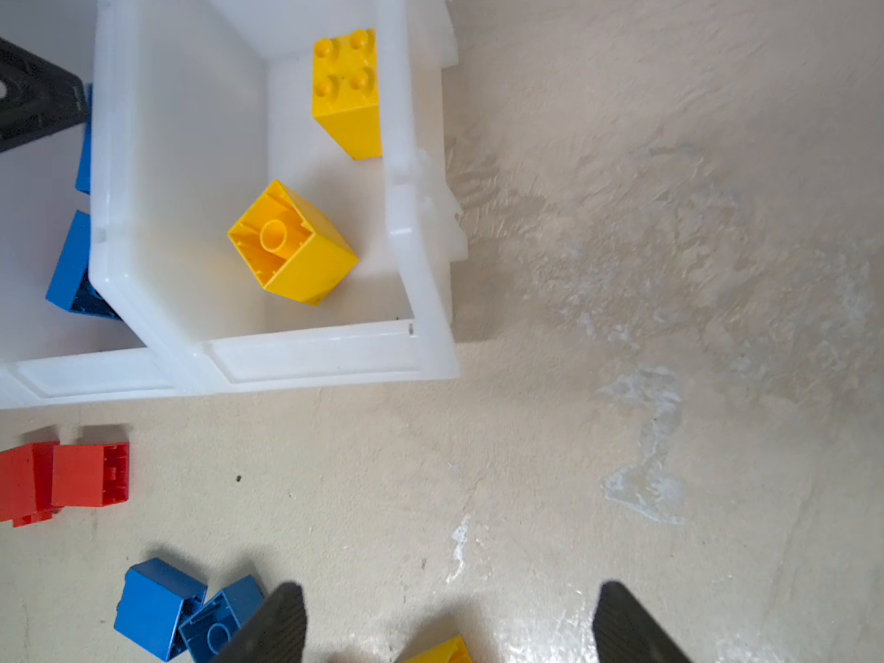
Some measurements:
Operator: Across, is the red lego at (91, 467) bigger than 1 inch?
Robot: yes
